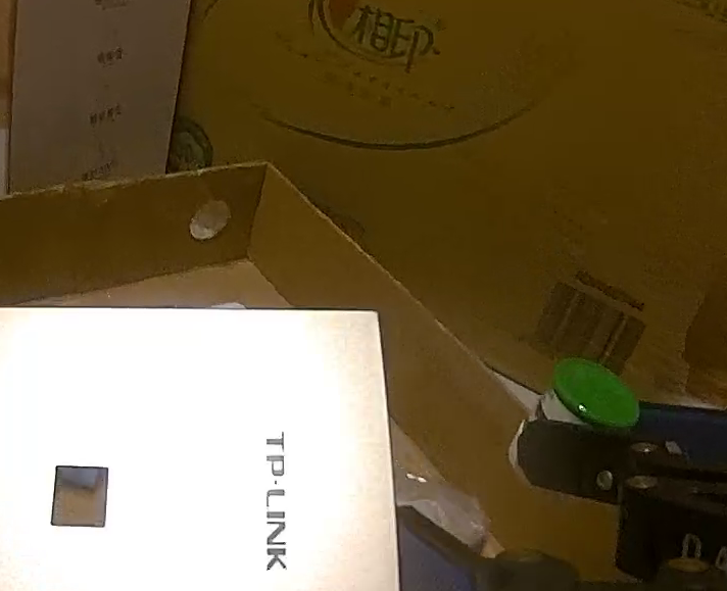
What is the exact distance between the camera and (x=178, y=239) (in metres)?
0.397

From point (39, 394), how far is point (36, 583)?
0.038 m

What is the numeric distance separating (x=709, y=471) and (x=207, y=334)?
11.1cm

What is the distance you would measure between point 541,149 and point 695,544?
10.03 inches

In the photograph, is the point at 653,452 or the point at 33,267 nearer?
the point at 653,452

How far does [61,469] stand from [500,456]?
0.224 metres

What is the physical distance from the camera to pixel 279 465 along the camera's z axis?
0.460 ft

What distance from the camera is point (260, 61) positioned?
40.2cm

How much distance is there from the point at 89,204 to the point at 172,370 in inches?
9.01

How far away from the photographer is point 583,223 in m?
0.371

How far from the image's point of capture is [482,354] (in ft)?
1.404

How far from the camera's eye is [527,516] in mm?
312

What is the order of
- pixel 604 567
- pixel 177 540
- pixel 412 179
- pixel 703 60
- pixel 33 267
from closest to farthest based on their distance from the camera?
pixel 177 540 → pixel 604 567 → pixel 703 60 → pixel 33 267 → pixel 412 179

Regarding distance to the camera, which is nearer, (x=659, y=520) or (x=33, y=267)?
(x=659, y=520)

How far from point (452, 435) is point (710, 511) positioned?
8.09 inches

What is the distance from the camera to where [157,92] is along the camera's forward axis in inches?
16.15

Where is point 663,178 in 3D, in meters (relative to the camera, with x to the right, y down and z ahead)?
(0.147, -0.056, 0.345)

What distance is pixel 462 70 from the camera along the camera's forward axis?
36.1cm

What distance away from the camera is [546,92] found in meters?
0.349

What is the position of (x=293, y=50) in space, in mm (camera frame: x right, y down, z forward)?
(-33, -130, 390)

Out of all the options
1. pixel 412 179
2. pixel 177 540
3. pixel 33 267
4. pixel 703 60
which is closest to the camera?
pixel 177 540

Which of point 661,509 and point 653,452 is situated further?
point 653,452

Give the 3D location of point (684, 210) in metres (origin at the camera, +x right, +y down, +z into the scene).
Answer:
(0.159, -0.041, 0.348)
